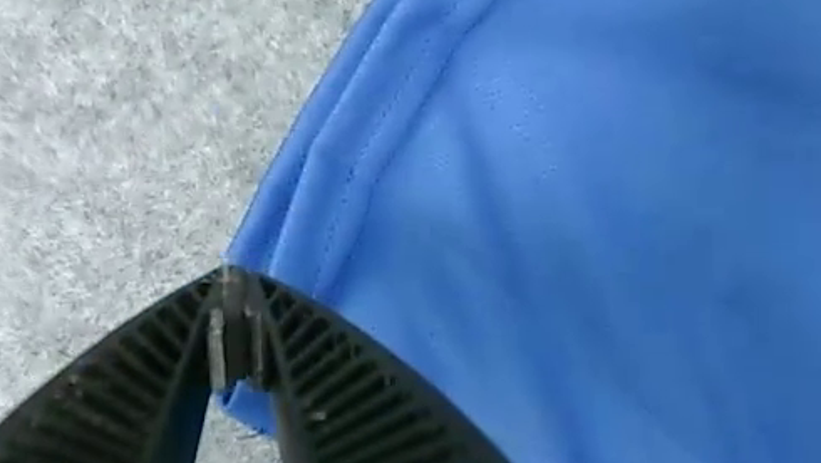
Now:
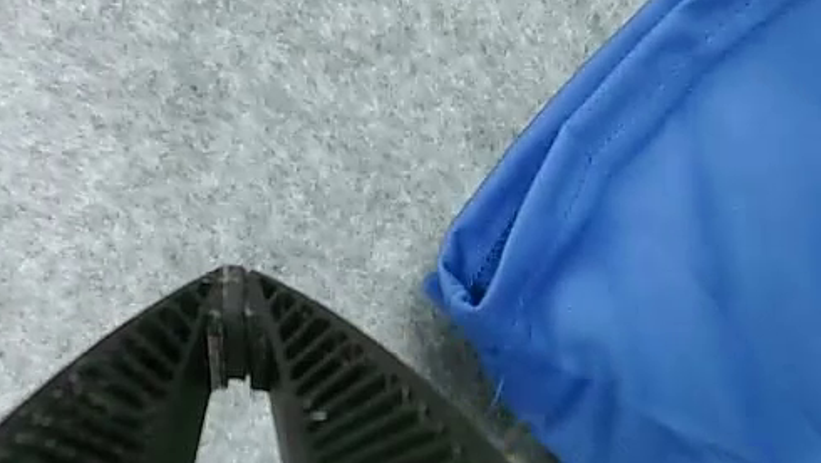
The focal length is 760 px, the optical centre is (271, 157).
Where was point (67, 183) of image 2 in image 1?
out of view
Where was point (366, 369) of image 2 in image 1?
on the gripper
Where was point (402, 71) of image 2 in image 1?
[146, 117]
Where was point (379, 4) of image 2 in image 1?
[103, 45]
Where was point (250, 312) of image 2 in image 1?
on the gripper
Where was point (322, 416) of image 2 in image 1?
on the gripper
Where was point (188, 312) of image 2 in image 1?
on the gripper
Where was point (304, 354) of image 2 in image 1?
on the gripper
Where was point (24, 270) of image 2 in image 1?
out of view
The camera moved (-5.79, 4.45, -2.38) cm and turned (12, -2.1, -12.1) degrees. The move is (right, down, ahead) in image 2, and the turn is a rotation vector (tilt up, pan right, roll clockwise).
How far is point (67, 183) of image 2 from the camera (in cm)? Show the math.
Match in image 1: out of view, so can't triangulate
Depth ≈ 20.2 cm
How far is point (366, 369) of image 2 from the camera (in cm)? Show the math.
Match in image 1: it moves with the camera, so can't triangulate
Depth ≈ 10.2 cm
